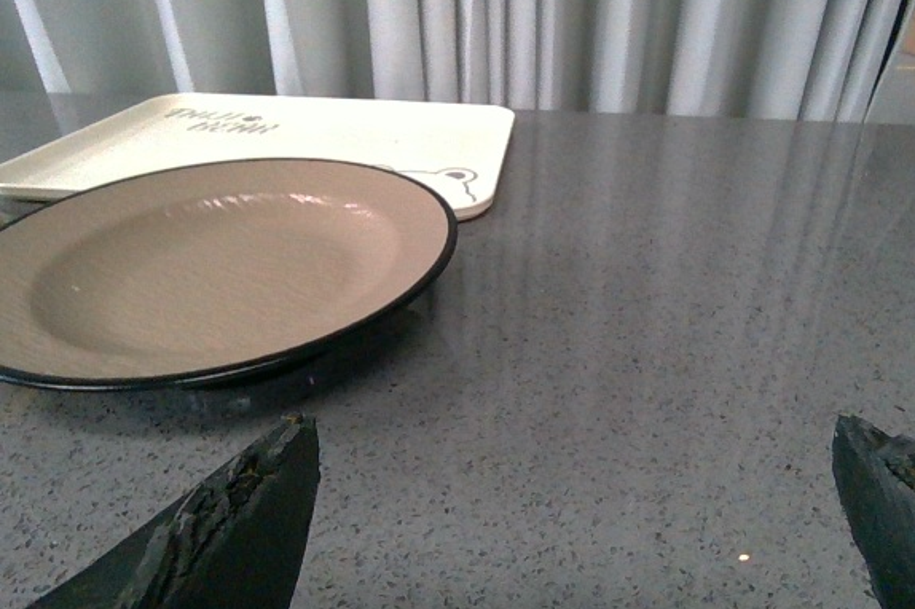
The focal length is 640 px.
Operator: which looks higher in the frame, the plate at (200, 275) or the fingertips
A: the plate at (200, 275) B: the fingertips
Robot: A
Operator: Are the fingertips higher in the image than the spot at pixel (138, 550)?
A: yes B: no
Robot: A
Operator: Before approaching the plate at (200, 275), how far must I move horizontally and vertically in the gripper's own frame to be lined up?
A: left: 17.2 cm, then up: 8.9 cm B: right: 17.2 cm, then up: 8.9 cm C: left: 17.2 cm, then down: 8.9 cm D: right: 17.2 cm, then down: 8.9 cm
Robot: C
